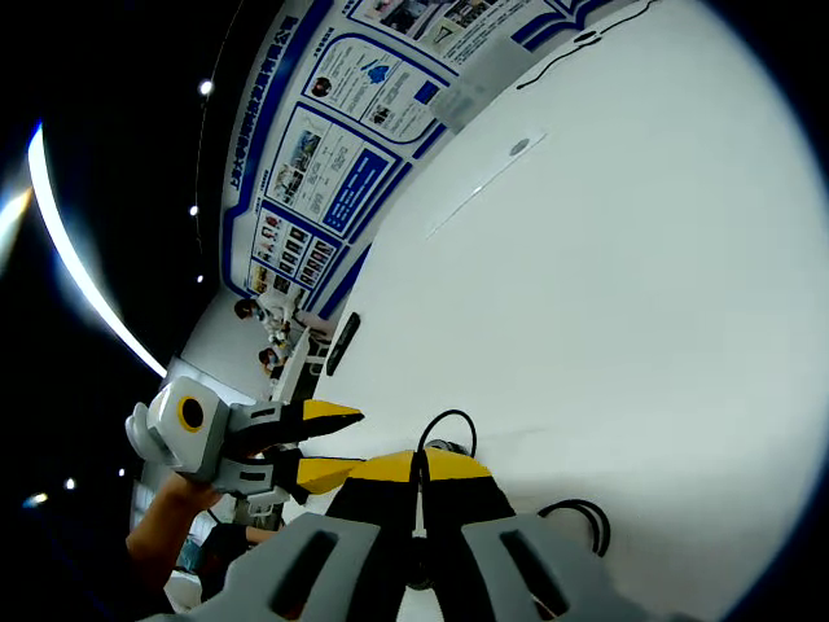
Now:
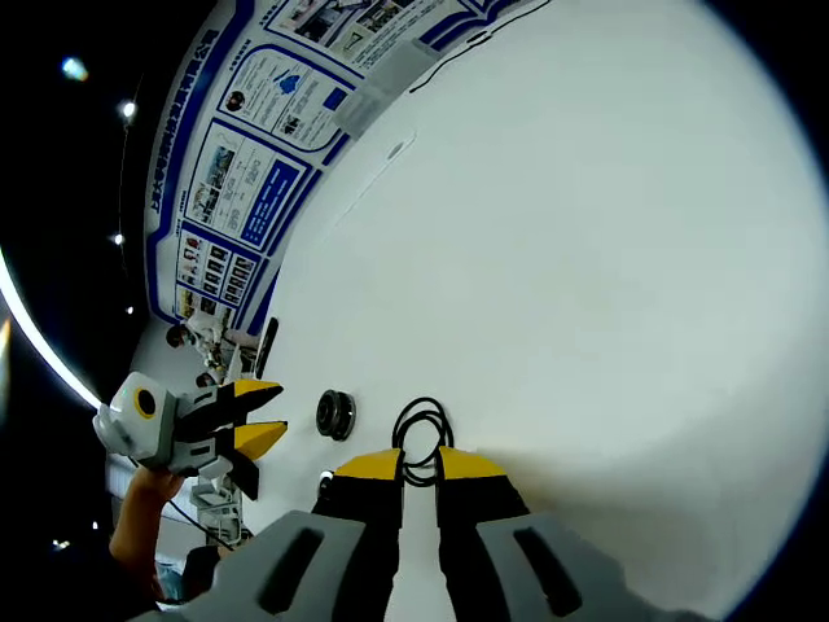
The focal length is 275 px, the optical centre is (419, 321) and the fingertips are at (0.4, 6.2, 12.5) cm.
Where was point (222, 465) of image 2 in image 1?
[277, 496]
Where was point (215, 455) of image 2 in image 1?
[271, 485]
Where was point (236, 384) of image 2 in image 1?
[306, 402]
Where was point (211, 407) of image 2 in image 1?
[272, 425]
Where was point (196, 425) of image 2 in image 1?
[250, 441]
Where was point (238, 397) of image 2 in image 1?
[308, 420]
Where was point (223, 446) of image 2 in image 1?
[282, 476]
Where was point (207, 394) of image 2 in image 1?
[269, 410]
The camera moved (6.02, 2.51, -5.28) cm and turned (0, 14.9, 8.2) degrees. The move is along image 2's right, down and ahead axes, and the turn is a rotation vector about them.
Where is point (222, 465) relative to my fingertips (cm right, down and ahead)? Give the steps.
Same point in image 1: (277, 496)
Lens distortion: too large to triangulate
Estimated depth ≈ 16.0 cm
Right of the camera ≈ -16.4 cm
Down from the camera ≈ 12.0 cm
From the fingertips = (right, down, depth) - fingertips = (-16.4, 12.0, 16.0) - (0.4, 6.2, 12.5) = (-16.8, 5.8, 3.5) cm
Is that point where the fingertips would close? no
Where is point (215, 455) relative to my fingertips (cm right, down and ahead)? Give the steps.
Same point in image 1: (271, 485)
Lens distortion: too large to triangulate
Estimated depth ≈ 15.8 cm
Right of the camera ≈ -16.7 cm
Down from the camera ≈ 11.0 cm
From the fingertips = (right, down, depth) - fingertips = (-16.7, 11.0, 15.8) - (0.4, 6.2, 12.5) = (-17.1, 4.8, 3.3) cm
Is that point where the fingertips would close? no
